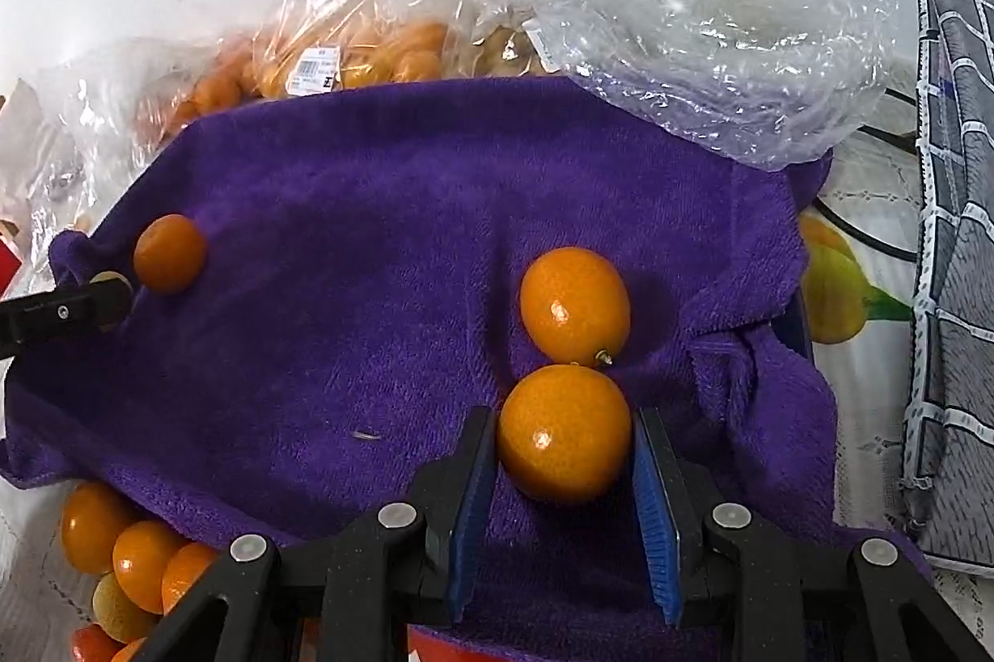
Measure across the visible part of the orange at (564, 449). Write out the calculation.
Real span ~ 3.2 cm
Edges: (564, 365), (564, 503)
Span in the image = 503 - 365 = 138 px
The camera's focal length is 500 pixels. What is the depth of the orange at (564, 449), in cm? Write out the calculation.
Distance = focal length * real span / span in the image = 500 * 3.2 / 138 = 11.6 cm
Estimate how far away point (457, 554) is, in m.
0.070
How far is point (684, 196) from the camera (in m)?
0.189
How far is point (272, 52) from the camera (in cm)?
30.9
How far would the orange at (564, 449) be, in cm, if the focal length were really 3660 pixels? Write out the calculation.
Distance = focal length * real span / span in the image = 3660 * 3.2 / 138 = 84.9 cm
